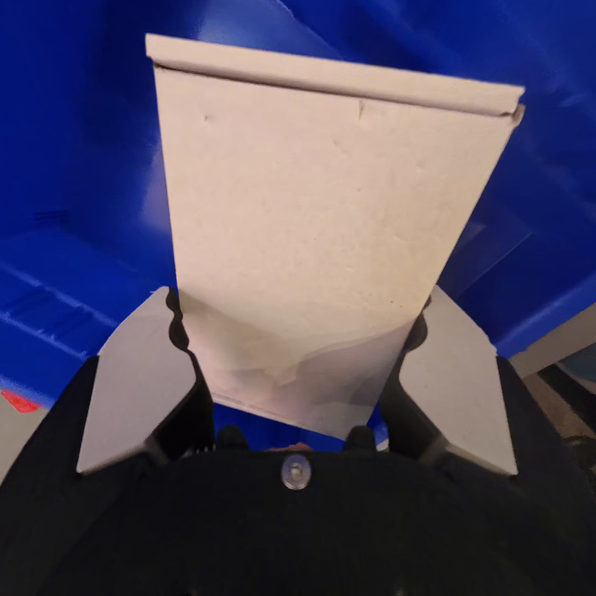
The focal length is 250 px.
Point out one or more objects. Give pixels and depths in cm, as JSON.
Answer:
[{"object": "blue bin", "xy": [74, 155], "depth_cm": 15.3}, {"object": "white mailer box", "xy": [319, 206], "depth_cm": 8.3}]

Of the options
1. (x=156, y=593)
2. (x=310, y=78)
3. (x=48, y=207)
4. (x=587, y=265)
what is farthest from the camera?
(x=48, y=207)

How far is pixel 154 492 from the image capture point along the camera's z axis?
46 millimetres

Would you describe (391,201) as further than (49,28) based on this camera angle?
No

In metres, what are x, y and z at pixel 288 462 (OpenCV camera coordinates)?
(-0.002, 0.034, 0.051)

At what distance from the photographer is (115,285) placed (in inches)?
6.73

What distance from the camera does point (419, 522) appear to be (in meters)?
0.043

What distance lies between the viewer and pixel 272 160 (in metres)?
0.079

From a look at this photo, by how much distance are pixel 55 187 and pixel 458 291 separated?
0.903ft

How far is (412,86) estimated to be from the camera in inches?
2.49

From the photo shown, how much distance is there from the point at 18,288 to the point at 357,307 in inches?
7.04

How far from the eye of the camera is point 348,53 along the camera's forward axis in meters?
0.122

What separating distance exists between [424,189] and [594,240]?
0.414ft

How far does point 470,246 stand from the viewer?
0.162 metres

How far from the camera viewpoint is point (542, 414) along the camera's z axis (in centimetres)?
6.3

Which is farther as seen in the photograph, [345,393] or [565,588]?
[345,393]

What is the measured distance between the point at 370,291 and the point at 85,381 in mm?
95

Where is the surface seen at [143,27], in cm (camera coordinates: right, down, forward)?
(-7.8, -13.6, 12.6)
